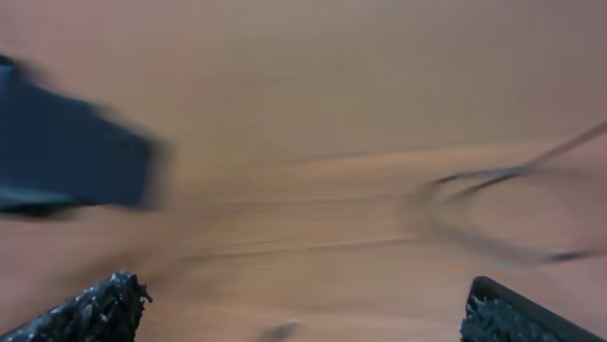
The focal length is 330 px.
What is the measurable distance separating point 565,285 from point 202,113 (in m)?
0.626

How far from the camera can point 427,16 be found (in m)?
0.510

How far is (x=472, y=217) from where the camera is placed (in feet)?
1.245

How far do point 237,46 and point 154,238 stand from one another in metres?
0.378

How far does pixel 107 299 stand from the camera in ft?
0.261

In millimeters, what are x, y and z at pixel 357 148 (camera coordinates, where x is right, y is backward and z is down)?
(107, -663, -44)

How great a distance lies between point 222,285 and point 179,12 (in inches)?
19.27

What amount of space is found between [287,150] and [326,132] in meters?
0.102

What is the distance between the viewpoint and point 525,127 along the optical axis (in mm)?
526

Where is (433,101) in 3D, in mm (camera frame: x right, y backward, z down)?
(222, -565, -118)

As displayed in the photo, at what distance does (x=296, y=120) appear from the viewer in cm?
68.2

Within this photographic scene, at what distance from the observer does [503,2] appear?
0.464 metres

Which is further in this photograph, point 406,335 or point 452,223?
point 452,223

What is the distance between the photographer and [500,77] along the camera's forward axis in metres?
0.509

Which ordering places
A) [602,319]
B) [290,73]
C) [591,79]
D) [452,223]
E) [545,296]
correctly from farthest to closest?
[290,73] > [591,79] > [452,223] > [545,296] > [602,319]

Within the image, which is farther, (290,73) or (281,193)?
(290,73)

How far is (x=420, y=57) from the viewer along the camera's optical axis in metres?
0.541

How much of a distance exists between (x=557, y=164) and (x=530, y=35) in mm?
192

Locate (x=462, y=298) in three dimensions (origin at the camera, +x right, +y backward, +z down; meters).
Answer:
(0.140, -0.292, 0.112)

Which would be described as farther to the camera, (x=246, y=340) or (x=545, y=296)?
(x=246, y=340)

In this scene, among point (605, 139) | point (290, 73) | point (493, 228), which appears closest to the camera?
point (493, 228)

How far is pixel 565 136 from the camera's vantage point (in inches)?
18.44

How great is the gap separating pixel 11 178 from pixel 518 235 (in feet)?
1.449
